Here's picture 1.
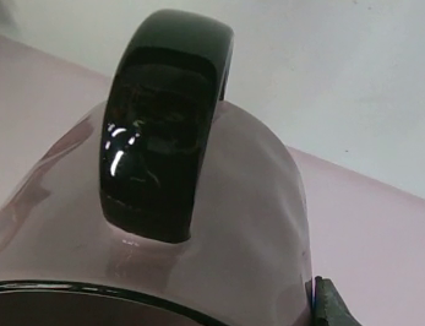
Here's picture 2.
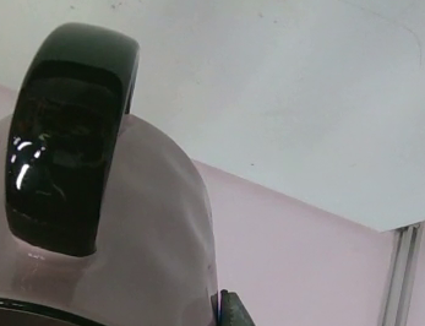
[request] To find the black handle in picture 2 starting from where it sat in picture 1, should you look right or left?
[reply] left
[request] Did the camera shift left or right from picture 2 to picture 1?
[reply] left
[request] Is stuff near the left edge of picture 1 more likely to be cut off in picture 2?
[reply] yes
